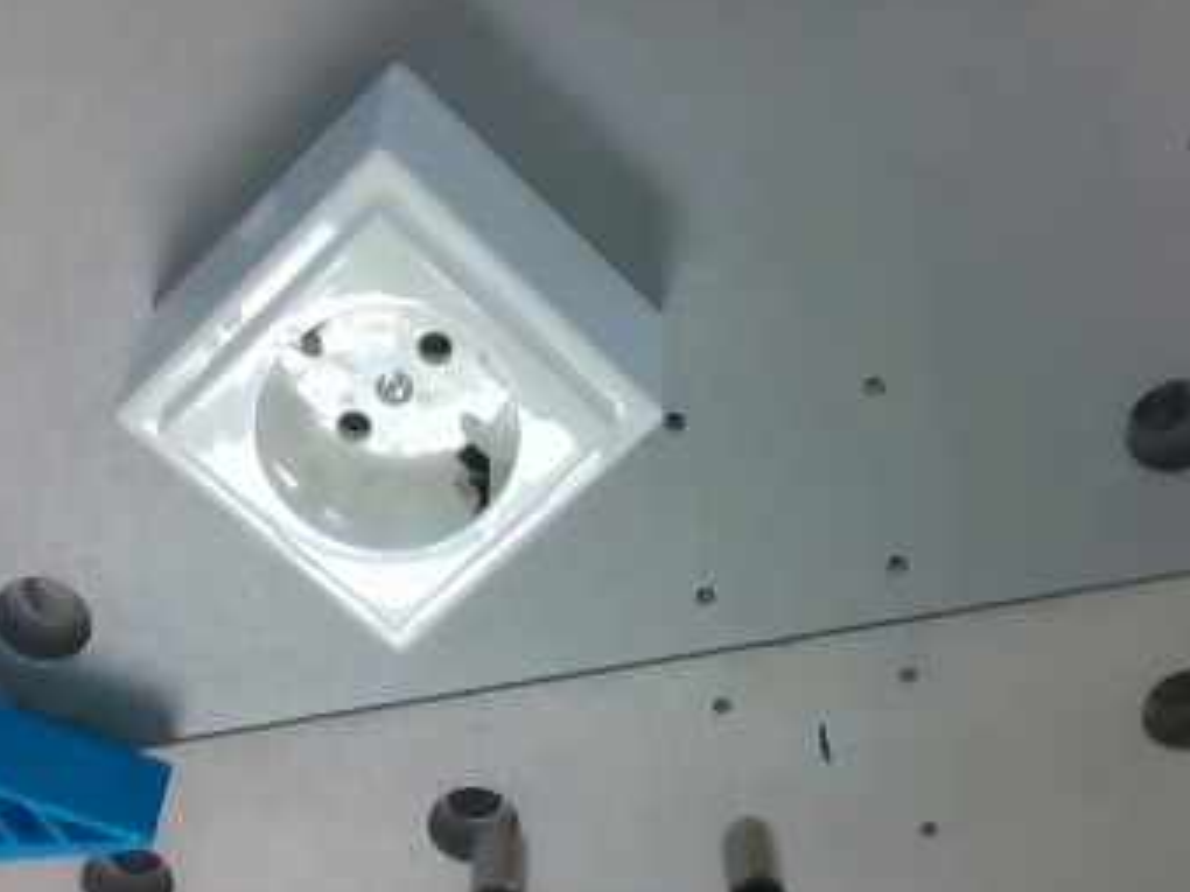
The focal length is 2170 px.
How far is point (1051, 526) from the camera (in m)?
0.39
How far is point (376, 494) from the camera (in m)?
0.34
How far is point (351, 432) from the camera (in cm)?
34.5
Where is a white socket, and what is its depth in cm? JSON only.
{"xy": [404, 365], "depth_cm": 33.9}
